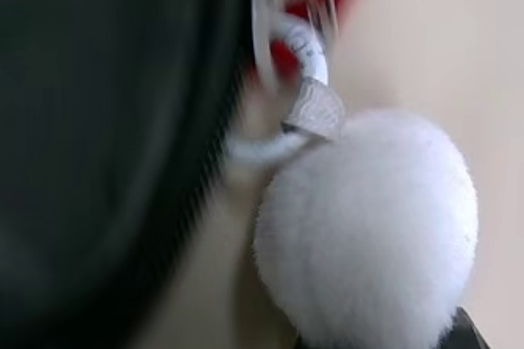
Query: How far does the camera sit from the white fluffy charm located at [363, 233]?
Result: 2.8 in
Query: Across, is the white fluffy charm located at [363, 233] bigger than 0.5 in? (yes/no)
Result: Yes
